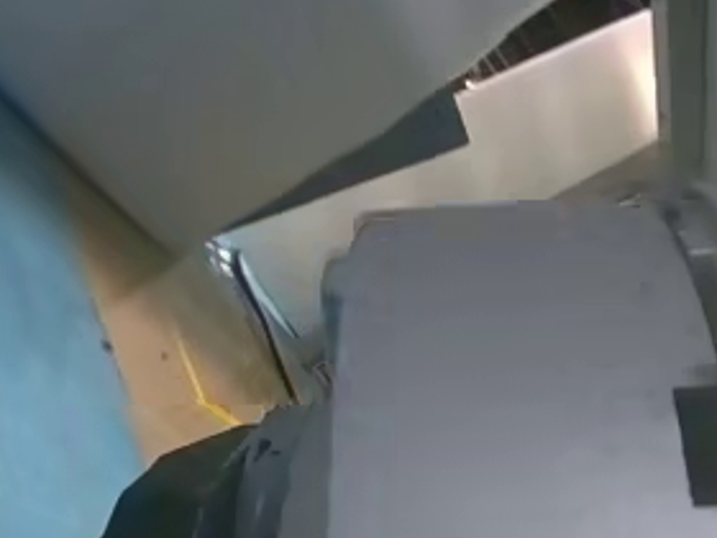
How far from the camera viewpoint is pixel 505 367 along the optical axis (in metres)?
0.072

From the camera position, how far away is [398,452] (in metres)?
0.068

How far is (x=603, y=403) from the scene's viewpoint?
0.070 metres

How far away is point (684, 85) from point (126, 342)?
442 mm

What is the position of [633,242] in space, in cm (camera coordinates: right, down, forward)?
(2.2, -0.2, 8.2)

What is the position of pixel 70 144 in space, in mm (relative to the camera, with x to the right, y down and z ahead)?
(-193, -81, 688)

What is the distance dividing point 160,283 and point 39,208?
0.167 m

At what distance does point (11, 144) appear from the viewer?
0.573 m

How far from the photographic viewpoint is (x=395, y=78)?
787mm

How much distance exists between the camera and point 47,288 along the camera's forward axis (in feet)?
1.608

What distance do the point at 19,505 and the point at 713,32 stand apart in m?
0.544

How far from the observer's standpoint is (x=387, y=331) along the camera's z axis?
7.6 centimetres

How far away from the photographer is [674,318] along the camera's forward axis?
0.075m

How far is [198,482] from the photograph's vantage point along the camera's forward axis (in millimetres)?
77

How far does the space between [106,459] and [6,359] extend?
0.063 meters

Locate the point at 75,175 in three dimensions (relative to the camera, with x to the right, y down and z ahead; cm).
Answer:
(-18.3, -5.9, 66.5)
